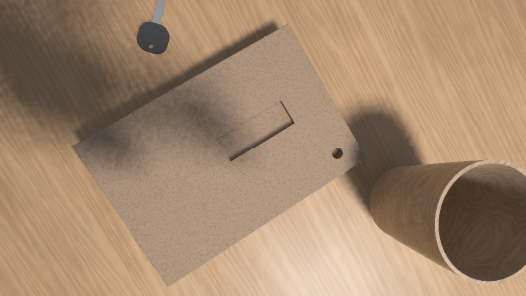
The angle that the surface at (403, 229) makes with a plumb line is 3 deg.
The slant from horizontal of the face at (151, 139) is 0 deg.
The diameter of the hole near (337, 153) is 0.3 inches.
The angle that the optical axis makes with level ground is 84 deg.
